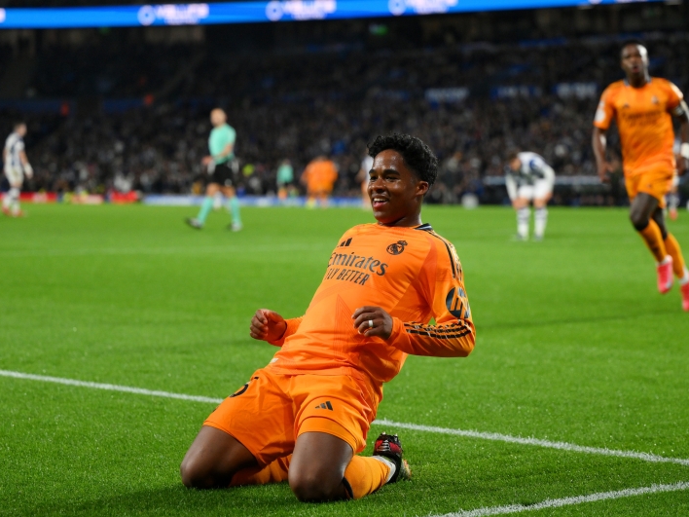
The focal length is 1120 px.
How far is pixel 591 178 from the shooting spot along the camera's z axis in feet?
126

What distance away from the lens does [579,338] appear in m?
8.42

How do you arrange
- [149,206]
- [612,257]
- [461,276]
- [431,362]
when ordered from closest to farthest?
[461,276] → [431,362] → [612,257] → [149,206]

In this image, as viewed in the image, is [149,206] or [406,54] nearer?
[149,206]

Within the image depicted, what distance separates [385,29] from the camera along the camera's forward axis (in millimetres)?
55063

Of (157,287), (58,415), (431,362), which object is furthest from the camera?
(157,287)

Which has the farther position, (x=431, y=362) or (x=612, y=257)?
(x=612, y=257)

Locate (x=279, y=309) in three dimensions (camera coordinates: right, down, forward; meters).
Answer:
(-0.59, 0.46, 10.20)

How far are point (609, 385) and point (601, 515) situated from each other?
2782 millimetres

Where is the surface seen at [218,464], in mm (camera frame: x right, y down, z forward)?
(-469, 768, 4183)

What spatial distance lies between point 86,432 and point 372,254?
1.67 metres

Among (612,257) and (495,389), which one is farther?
(612,257)

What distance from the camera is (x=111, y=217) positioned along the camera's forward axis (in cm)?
2879

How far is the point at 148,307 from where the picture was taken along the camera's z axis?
400 inches

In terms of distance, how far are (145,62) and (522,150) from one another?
82.0ft

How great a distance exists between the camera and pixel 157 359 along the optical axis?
7.32m

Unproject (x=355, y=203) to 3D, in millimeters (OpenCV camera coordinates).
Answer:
(428, -2117, 42782)

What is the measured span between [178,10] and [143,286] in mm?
39003

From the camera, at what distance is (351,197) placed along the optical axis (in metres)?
44.4

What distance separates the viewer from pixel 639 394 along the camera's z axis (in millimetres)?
6192

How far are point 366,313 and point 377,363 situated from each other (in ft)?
1.63

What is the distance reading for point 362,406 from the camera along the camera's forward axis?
14.0 ft

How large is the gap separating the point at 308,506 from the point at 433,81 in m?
47.8
